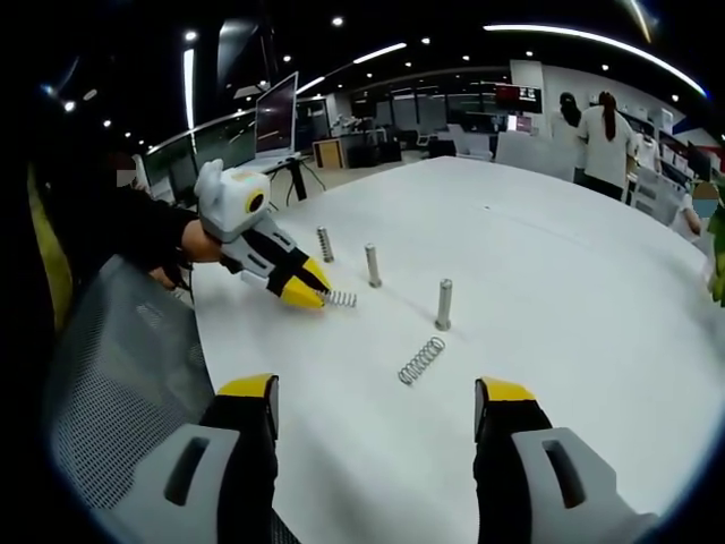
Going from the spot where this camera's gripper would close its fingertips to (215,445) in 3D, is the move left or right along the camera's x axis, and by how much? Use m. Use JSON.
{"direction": "left", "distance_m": 0.045}

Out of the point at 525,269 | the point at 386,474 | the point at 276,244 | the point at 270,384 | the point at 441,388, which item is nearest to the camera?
the point at 270,384

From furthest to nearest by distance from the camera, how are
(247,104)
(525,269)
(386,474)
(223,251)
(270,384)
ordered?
(247,104) > (525,269) > (223,251) > (386,474) > (270,384)

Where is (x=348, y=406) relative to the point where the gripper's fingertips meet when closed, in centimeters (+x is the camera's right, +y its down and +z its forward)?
(-2.4, 5.0, 6.0)

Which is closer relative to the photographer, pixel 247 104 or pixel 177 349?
pixel 177 349

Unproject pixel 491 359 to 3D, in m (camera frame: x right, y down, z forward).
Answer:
(0.114, 0.079, 0.201)

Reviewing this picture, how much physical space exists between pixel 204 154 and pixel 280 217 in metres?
5.614

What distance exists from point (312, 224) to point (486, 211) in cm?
39.4

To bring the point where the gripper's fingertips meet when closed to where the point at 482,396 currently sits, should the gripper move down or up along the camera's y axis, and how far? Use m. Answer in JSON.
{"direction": "up", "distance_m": 0.017}

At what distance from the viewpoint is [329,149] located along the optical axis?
4.420 metres

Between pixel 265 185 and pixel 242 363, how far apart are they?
0.654 ft

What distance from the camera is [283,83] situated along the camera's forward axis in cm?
49.0

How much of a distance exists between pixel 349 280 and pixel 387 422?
0.203 m

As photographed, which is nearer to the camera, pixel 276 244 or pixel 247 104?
pixel 276 244

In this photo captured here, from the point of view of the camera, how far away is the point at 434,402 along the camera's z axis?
0.178m

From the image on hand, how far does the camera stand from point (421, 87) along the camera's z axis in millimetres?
3954

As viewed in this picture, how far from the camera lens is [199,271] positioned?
0.433 metres

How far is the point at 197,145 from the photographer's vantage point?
3829 mm

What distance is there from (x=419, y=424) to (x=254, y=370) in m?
0.177

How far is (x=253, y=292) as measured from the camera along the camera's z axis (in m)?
0.340

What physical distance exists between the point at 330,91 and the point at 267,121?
5.524 metres

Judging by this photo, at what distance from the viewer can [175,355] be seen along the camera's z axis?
0.718 feet

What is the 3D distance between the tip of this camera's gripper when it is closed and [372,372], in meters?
0.091

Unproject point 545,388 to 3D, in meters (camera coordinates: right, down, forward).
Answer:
(0.159, 0.102, 0.160)

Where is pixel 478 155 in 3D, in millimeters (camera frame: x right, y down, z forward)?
(1181, -1345, 2224)

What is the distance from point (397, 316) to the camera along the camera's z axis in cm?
26.6

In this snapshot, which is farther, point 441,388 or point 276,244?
point 276,244
